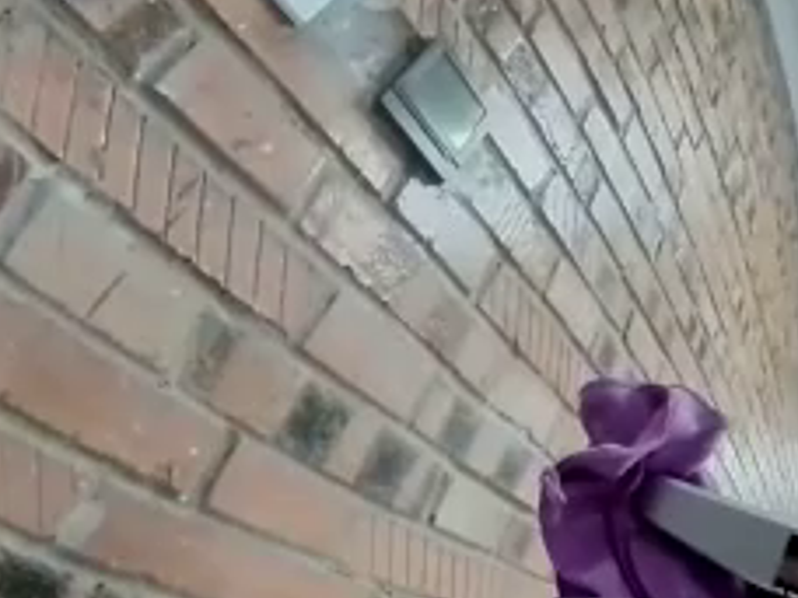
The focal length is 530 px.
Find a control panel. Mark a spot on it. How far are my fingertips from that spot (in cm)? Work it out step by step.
Where the fingertips would meet: at (516, 557), depth ≈ 11.0 cm
Control panel: at (435, 113), depth ≈ 39.6 cm
Forward = object depth - fingertip depth = 39.6 - 11.0 = 28.6 cm
Right of the fingertips ≈ -4.2 cm
Down from the fingertips ≈ -21.1 cm
Distance = √(forward² + right² + down²) = √(28.6² + (-4.2)² + (-21.1)²) = 35.8 cm
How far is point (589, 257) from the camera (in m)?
0.59
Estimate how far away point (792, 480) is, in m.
1.65
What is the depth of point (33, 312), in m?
0.23
